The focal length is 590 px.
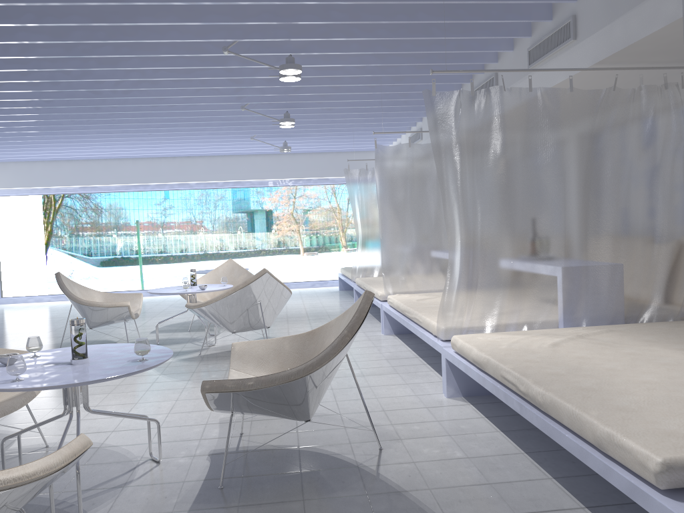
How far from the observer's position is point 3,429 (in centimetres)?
335

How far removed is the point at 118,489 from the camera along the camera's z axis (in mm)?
2476

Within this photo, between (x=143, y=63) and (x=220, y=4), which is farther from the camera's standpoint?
(x=143, y=63)

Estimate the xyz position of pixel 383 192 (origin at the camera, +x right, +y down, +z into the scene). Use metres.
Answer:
(0.40, -0.63, 5.76)

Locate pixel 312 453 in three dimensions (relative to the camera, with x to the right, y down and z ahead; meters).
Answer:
(-0.14, 0.93, 2.79)

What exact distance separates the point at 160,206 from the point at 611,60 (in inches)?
398

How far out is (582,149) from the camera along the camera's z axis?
146 inches

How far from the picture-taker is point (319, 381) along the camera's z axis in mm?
2460

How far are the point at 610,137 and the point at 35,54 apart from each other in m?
4.15

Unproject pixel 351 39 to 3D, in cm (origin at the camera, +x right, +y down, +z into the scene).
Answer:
(7, -161, 441)

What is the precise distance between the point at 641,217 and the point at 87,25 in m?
3.77

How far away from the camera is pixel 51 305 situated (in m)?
9.81

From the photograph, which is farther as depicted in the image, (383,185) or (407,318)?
(383,185)

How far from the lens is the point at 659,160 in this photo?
147 inches

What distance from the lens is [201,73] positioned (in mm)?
5299

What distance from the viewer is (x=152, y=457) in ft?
9.16

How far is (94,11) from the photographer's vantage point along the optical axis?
3855 mm

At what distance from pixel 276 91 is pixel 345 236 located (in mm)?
6687

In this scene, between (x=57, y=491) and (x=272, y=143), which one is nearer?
(x=57, y=491)

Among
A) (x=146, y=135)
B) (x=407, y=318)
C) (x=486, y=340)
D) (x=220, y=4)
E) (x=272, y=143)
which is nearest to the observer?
(x=486, y=340)

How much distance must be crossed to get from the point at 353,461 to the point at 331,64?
11.5 feet

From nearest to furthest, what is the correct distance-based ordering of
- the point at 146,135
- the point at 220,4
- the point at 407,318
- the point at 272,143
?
the point at 220,4 → the point at 407,318 → the point at 146,135 → the point at 272,143

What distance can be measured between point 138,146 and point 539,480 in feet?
27.6
